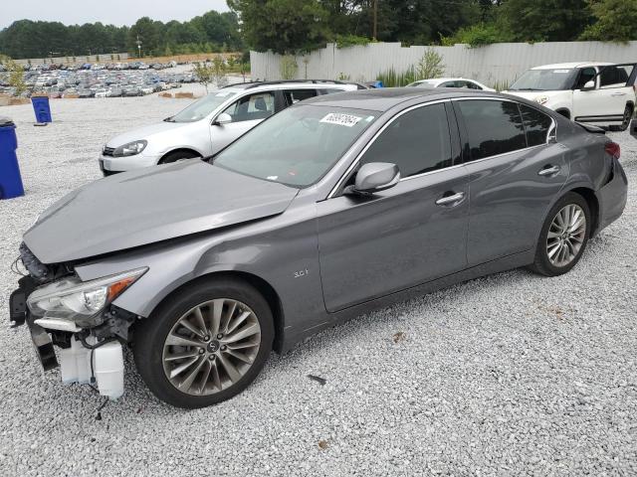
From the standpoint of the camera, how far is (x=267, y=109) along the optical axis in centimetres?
862

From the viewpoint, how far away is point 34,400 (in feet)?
9.70

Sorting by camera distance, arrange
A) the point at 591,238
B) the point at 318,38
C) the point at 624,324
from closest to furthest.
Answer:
the point at 624,324 → the point at 591,238 → the point at 318,38

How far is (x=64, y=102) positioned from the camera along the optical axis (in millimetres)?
31500

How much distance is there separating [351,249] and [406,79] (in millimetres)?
25770

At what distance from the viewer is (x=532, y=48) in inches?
835

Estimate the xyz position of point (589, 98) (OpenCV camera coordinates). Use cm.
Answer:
(635, -327, 1171)

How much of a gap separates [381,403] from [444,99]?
86.3 inches

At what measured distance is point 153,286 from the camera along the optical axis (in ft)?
8.18

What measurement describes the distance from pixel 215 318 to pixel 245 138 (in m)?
1.90

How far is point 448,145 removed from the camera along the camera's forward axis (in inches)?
141

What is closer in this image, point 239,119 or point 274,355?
point 274,355

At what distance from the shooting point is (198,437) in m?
2.65

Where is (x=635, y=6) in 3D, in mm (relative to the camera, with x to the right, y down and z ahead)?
(11319, -8298, 17859)

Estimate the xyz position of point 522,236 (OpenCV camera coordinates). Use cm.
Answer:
(162, -2, 398)

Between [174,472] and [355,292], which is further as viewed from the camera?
[355,292]

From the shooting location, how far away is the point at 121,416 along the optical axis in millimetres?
2820

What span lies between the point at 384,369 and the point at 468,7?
51.1 metres

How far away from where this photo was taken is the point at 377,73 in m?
29.5

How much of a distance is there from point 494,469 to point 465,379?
0.73 m

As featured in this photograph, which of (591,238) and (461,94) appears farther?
(591,238)

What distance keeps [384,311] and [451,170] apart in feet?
4.00

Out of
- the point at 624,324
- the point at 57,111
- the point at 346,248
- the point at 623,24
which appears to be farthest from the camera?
the point at 57,111
